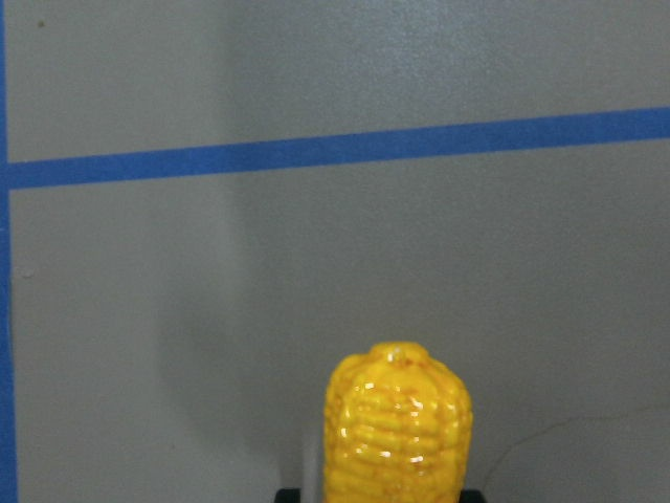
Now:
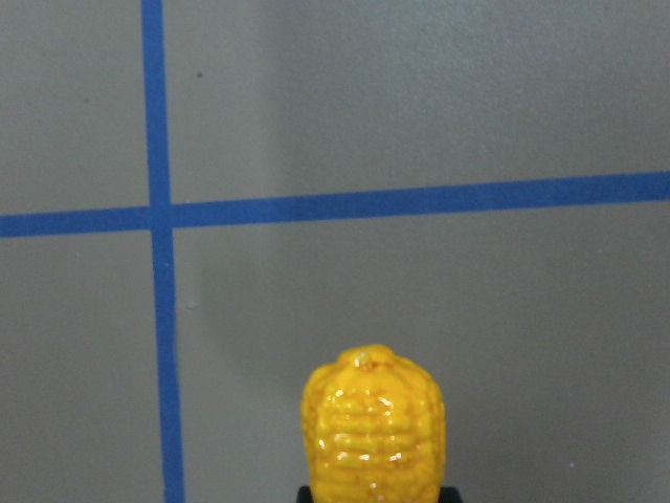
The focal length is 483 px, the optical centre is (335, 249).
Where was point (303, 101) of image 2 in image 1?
[162, 33]
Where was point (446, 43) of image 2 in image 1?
out of view
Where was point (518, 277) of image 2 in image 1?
[393, 227]
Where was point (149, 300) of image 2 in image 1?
out of view
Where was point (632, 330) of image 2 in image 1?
[513, 284]
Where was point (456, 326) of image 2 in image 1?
[327, 282]
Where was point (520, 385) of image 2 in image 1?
hidden
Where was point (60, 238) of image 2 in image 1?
out of view
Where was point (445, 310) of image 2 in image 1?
[315, 265]
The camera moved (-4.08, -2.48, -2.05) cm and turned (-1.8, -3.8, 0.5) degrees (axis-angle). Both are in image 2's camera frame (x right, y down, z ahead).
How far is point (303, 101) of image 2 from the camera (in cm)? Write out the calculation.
In image 1: (162, 33)
Lens distortion: small
With the camera's turn undone = (162, 33) rotated by (1.8, 3.8, -0.5) degrees = (193, 21)
Parallax in x = 193 - 303 = -110 px
Pixels from centre = 193 - 335 = -142 px
Depth = (focal length × move right - pixels from centre × move ahead) / parallax = (483 × (-4.08) - (-142) × (-2.05)) / (-110) = (-1970.64 - 291.1) / (-110) = -2261.74 / (-110) = 20.6 cm
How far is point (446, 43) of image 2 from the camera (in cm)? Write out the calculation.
In image 1: out of view, so can't triangulate
Depth ≈ 19.6 cm
